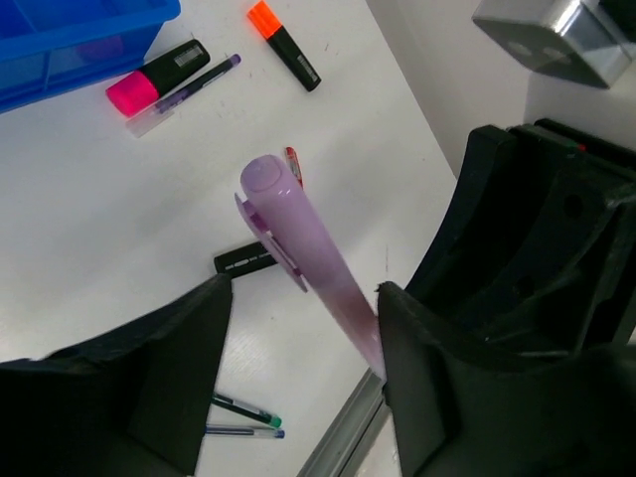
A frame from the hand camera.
the point at column 548, row 47 depth value:
12.3 cm
distance camera to the point at column 109, row 22:
24.5 cm
depth of the point at column 407, row 437:
9.3 cm
the point at column 92, row 302 depth estimate:
29.4 cm
the point at column 602, row 286 observed depth:
13.5 cm
the point at column 548, row 160 z distance from camera:
14.4 cm
